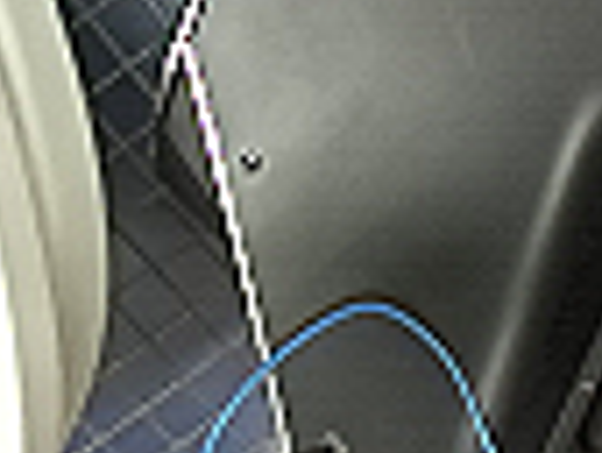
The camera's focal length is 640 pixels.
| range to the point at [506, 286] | 30 centimetres. |
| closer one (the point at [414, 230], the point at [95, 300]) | The point at [95, 300]. |
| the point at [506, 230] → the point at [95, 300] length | 19 centimetres. |
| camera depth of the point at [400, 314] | 30 centimetres. |
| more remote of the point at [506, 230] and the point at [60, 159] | The point at [506, 230]. |
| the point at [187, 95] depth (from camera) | 30 centimetres. |
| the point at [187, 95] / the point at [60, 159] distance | 11 centimetres. |
